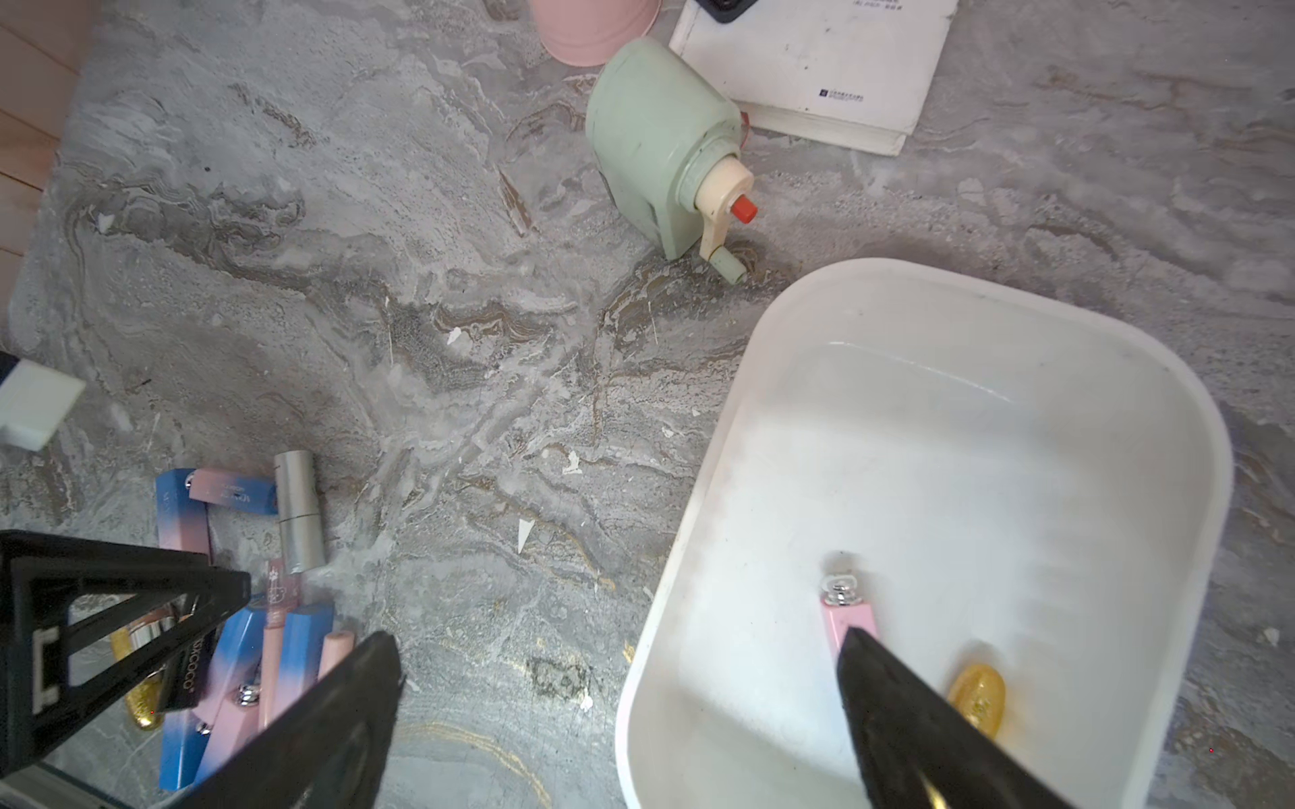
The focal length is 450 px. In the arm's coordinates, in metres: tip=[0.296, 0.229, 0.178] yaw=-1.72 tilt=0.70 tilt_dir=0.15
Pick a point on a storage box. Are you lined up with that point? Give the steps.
Storage box: at (911, 449)
Spot straight below the gripper: (698, 560)
Error right in the image ~ 0.111 m
Error up in the image ~ 0.054 m
Image right, in the arm's axes = (cos(yaw), sin(yaw)) = (cos(-1.72), sin(-1.72)) = (-0.149, -0.989)
Image up, in the arm's axes = (-sin(yaw), cos(yaw)) = (0.989, -0.149)
Move = error right * image right + error up * image up = 0.111 * (-0.149, -0.989) + 0.054 * (0.989, -0.149) = (0.037, -0.118) m
Target = tip + move = (0.296, 0.229) + (0.037, -0.118) = (0.333, 0.111) m
Length of the move = sqrt(0.037**2 + (-0.118)**2) = 0.124 m
Lined up (within 0.02 m)? 0.124 >= 0.02, so no
